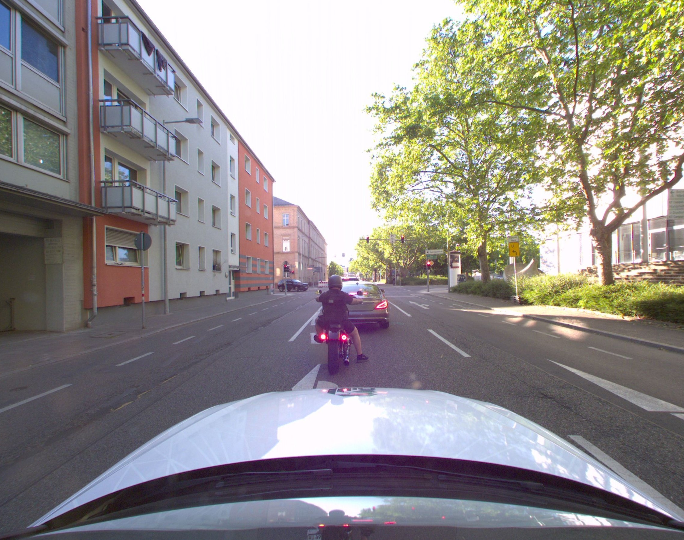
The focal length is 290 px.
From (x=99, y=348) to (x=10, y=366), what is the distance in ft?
5.54

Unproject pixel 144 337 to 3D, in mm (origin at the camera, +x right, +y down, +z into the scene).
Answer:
(-5824, 1977, 8761)

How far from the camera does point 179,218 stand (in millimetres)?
14844

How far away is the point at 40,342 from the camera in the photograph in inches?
304

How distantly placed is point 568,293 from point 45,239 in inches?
732

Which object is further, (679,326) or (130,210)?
(130,210)

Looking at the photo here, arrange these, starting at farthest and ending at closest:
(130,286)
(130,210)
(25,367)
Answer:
(130,286), (130,210), (25,367)

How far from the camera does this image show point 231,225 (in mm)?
21252

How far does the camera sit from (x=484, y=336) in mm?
7395

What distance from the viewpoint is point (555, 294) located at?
1257cm

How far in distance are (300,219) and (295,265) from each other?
8.70m

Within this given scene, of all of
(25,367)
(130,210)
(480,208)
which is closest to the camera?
(25,367)

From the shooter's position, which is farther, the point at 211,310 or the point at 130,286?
the point at 211,310

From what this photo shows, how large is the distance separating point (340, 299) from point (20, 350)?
7.74 m

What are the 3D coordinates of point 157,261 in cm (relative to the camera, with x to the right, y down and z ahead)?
(-809, -37, 1309)

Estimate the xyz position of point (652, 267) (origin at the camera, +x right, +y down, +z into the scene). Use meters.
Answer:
(17.56, -0.16, 16.21)

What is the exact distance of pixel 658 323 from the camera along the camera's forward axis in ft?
26.7

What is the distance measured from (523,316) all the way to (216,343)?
428 inches

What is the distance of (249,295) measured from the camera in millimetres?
24837

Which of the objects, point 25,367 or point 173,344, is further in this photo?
point 173,344

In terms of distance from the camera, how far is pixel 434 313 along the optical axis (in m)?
12.3

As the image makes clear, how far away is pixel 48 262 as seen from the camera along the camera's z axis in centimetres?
910

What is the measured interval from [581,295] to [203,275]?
1819 cm
